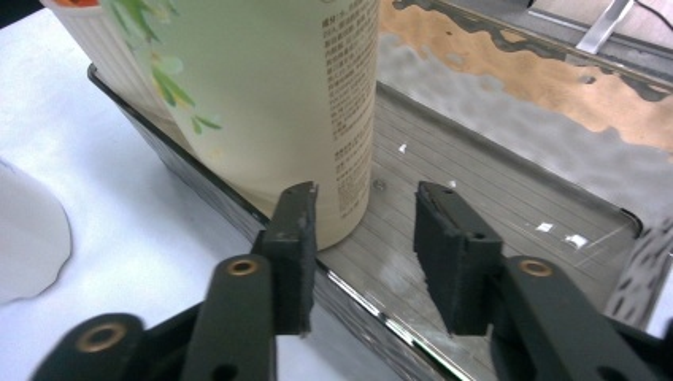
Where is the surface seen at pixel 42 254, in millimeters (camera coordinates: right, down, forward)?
(-155, 34, 181)

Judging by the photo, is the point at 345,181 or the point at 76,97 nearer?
the point at 345,181

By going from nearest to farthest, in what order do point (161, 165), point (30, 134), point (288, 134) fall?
point (288, 134) → point (161, 165) → point (30, 134)

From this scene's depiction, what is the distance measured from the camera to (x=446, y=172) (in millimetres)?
215

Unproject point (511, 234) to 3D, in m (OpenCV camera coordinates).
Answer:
(0.098, 0.025, 0.191)

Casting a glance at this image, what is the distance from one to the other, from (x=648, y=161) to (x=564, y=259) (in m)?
0.061

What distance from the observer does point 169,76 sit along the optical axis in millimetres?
89

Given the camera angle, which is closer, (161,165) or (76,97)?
(161,165)

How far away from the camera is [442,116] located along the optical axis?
9.33 inches

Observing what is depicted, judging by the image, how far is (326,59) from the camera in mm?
90

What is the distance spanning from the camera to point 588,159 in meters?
0.187

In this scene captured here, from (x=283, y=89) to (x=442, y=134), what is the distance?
0.163 metres

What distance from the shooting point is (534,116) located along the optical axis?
0.192 m

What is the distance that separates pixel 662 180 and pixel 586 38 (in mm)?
1348

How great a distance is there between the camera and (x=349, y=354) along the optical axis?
0.164 meters

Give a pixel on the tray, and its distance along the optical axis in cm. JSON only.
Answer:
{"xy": [508, 215], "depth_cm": 19.7}

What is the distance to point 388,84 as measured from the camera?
25.4 centimetres

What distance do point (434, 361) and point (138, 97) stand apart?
0.155 m

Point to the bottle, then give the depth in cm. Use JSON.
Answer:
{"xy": [278, 102], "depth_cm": 9.4}
